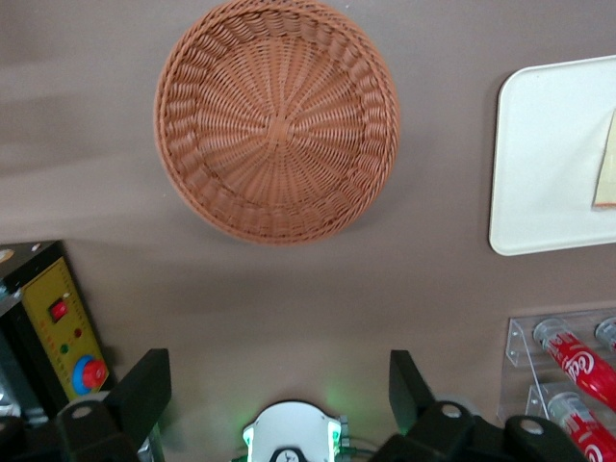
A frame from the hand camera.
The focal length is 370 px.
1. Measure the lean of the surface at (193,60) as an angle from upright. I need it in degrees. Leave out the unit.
32
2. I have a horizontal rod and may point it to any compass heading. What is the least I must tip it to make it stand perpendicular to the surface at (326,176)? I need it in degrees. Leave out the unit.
89
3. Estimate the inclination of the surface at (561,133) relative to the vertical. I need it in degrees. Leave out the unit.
90
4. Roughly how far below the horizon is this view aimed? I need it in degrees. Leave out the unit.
67
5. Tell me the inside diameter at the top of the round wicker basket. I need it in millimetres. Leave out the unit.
274
